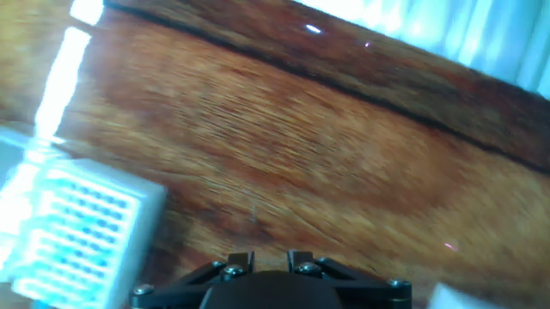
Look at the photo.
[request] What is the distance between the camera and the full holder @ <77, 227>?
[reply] 34.2 cm
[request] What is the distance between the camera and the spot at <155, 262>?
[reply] 38.6 cm
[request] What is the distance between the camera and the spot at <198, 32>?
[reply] 37.1 cm
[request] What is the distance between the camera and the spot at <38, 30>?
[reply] 38.6 cm
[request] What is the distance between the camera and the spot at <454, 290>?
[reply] 35.9 cm
